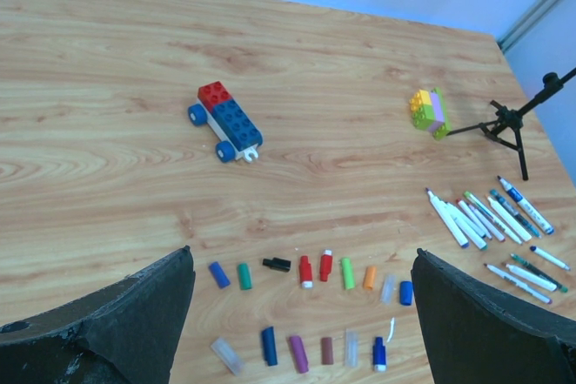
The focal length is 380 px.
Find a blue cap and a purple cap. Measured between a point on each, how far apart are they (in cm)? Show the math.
Blue cap: at (222, 280), depth ~ 42.9 cm
Purple cap: at (296, 343), depth ~ 42.8 cm
Difference in the image plane ~ 11.1 cm
Depth difference = 42.9 - 42.8 = 0.1 cm
Total distance = sqrt(difference in the image plane**2 + depth difference**2) = sqrt(11.1**2 + 0.1**2) = 11.1 cm
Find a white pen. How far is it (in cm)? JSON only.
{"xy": [537, 250], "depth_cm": 64.7}
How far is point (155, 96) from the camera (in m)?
0.504
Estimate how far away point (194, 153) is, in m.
0.490
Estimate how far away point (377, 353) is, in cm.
46.0
